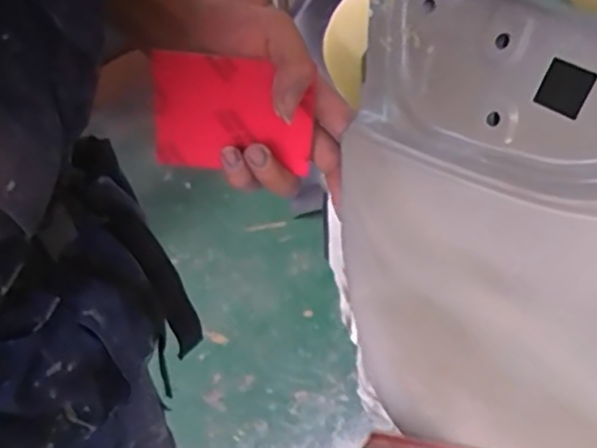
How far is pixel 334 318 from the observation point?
1557 mm

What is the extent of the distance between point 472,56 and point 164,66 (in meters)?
0.183

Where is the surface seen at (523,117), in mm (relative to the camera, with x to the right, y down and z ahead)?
(124, -59, 343)

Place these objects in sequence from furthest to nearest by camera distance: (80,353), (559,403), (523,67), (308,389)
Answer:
(308,389) → (80,353) → (523,67) → (559,403)

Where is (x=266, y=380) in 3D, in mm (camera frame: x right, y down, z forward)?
(-76, 365, 1455)

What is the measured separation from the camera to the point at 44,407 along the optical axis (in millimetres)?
422

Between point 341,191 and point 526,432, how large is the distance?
0.555 feet

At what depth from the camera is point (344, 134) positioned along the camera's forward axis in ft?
1.270

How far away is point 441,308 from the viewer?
32.7 centimetres

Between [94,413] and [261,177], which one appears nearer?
[261,177]

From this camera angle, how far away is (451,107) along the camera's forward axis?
0.370m

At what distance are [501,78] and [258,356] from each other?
1241 millimetres

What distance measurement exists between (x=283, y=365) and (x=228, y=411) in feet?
0.550

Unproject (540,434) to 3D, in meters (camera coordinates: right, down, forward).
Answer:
(0.113, 0.098, 0.291)

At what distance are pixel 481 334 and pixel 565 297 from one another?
4.8cm

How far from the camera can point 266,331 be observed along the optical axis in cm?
155.4

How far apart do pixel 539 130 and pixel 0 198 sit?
274mm

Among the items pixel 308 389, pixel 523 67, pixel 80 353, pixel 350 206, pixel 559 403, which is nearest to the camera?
pixel 559 403

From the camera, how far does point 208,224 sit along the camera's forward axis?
1.778 m

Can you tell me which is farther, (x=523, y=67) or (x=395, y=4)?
(x=395, y=4)

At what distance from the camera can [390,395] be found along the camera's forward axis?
14.08 inches

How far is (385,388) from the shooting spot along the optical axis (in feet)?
1.178

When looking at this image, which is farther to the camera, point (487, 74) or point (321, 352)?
point (321, 352)
